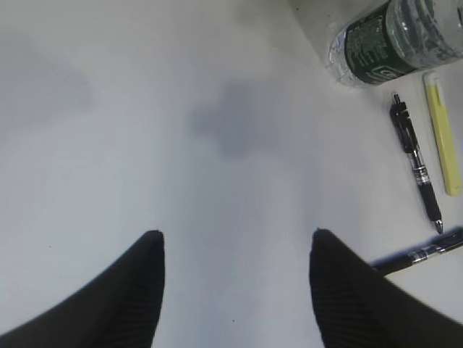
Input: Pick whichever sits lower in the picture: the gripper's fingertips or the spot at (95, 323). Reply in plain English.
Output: In the picture, the spot at (95, 323) appears lower than the gripper's fingertips.
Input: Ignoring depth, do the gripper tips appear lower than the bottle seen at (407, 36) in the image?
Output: Yes.
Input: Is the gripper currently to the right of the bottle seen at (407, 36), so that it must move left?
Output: no
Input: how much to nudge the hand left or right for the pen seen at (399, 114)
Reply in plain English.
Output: The off-center distance of the pen seen at (399, 114) from the gripper centerline is 15.6 centimeters to the right.
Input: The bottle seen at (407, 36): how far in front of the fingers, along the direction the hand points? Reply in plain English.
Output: The approach depth from the fingertips to the bottle seen at (407, 36) is about 15.3 centimeters.
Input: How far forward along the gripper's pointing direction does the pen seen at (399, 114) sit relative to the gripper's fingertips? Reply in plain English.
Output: The axial distance from the jaws to the pen seen at (399, 114) is 23.6 centimeters.
